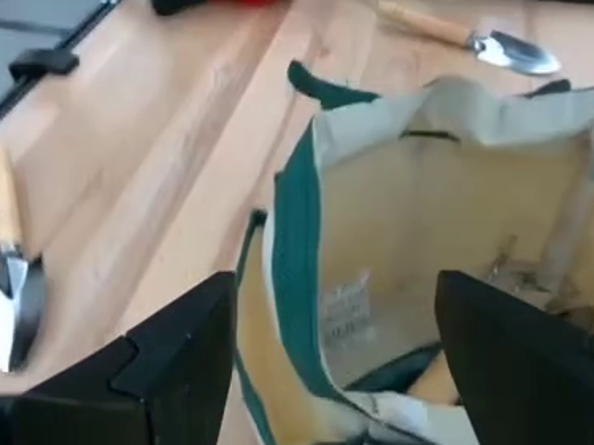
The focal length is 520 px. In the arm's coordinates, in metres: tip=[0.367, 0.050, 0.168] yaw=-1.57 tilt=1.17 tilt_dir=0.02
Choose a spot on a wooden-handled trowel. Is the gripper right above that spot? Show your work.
Wooden-handled trowel: at (8, 296)
Going straight down, the gripper lands at: (330, 373)
Offset right in the picture ≈ -0.178 m
Offset up in the picture ≈ 0.112 m
Picture right, in the arm's axes = (cos(yaw), sin(yaw)) = (cos(-1.57), sin(-1.57)) = (0.001, -1.000)
Picture up, in the arm's axes = (-sin(yaw), cos(yaw)) = (1.000, 0.001)
Move = offset right × picture right + offset up × picture up = -0.178 × (0.001, -1.000) + 0.112 × (1.000, 0.001) = (0.112, 0.178) m
Goal = tip + move = (0.367, 0.050) + (0.112, 0.178) = (0.479, 0.228) m
Distance to move = √(0.112² + 0.178²) = 0.210 m
Lined up (within 0.02 m)? 0.210 ≥ 0.02, so no
